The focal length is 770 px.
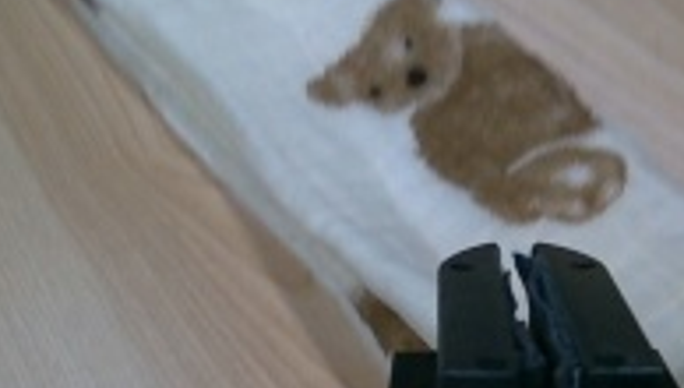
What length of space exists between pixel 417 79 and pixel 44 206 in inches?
3.74

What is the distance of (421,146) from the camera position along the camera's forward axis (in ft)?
0.518

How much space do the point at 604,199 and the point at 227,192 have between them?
91 mm

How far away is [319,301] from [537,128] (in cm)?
5.8

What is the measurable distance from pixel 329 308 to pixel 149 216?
5.2 cm

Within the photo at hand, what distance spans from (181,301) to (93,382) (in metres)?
0.024

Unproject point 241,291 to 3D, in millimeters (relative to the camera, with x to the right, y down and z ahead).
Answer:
(-21, 21, 168)

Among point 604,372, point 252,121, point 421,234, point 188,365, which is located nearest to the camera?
point 604,372

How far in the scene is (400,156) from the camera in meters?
0.158

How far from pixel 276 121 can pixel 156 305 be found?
0.048m

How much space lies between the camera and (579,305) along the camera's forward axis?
0.080m

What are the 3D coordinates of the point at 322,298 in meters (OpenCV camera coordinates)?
(-0.004, 0.022, 0.163)

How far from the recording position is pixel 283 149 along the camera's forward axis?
0.570 ft

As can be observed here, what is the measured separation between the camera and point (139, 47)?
0.703 feet

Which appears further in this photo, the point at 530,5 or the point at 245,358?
the point at 530,5

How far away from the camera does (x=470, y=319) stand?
81 mm

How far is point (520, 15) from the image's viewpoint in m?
0.198

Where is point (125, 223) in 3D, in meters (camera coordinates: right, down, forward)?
(-0.049, 0.007, 0.186)

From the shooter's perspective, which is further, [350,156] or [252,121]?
[252,121]

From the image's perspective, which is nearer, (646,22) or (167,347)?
(167,347)

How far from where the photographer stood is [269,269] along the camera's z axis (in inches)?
6.67

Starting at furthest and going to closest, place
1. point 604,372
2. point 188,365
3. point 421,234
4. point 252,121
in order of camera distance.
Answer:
point 252,121 > point 188,365 > point 421,234 > point 604,372

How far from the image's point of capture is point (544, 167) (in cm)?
13.9
